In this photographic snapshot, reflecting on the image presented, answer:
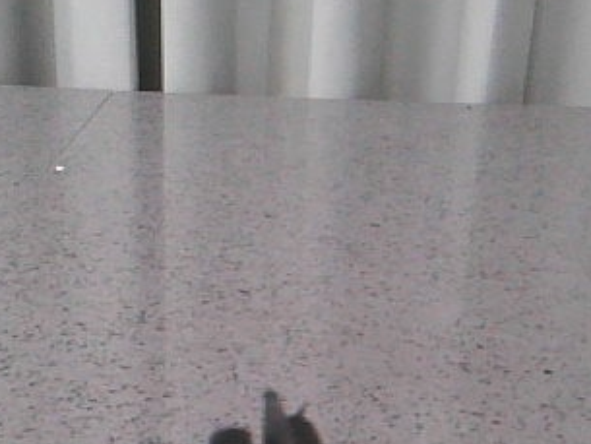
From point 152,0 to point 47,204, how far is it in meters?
0.296

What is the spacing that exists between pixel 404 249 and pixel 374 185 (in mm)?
96

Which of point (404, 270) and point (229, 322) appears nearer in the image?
point (229, 322)

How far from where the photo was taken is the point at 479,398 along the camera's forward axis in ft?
1.078

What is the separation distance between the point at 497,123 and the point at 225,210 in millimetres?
274

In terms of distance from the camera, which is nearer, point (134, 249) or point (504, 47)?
point (134, 249)

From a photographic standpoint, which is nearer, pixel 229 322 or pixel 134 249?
pixel 229 322

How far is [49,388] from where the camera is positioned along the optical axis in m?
0.321

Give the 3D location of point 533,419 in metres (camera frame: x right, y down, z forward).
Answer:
(0.078, 0.065, 0.319)

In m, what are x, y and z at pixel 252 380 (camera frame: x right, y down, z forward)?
(-0.015, 0.056, 0.332)

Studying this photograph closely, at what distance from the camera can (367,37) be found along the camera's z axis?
2.372 ft

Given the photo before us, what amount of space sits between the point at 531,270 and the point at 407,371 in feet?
0.391

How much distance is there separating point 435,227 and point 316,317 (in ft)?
0.402

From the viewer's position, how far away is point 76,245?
441 millimetres

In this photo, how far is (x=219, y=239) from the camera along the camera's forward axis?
1.494 feet

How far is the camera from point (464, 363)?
1.153 ft

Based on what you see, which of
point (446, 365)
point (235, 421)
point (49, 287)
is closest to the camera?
point (235, 421)

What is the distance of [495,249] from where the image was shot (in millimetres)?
458

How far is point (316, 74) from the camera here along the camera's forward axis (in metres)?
0.728

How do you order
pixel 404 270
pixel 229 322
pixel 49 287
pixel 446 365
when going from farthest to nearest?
pixel 404 270, pixel 49 287, pixel 229 322, pixel 446 365

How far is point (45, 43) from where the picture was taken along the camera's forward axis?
2.510 feet

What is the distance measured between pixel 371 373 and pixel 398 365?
0.041 ft

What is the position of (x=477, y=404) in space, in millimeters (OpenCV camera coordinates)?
(61, 61, 325)
